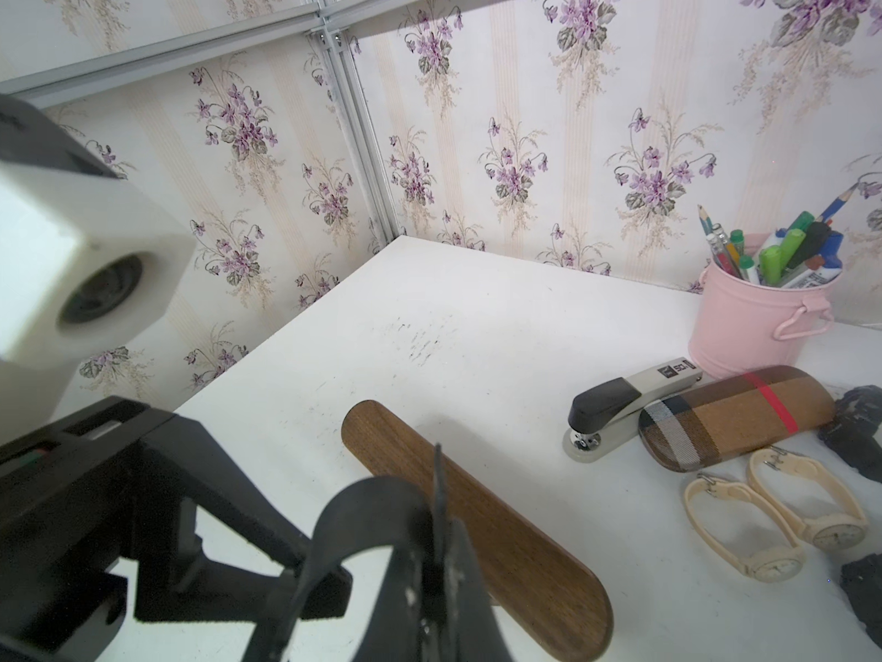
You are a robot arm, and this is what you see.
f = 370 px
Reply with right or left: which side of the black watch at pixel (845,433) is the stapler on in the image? left
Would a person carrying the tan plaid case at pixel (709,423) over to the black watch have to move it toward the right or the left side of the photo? right
